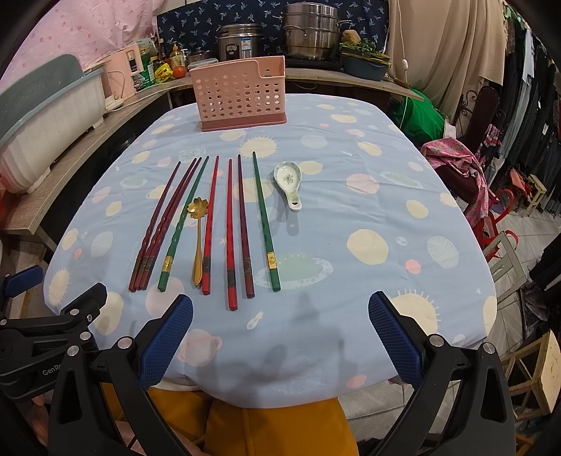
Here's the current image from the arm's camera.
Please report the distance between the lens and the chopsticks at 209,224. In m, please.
About 0.241 m.

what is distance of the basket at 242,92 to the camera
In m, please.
The basket at 242,92 sits about 0.350 m away.

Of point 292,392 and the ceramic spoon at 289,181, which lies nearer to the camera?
Point 292,392 is closer.

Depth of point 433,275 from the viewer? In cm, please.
I'd say 19.6 cm.

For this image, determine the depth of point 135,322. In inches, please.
Its depth is about 6.7 in.

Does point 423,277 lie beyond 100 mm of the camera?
Yes

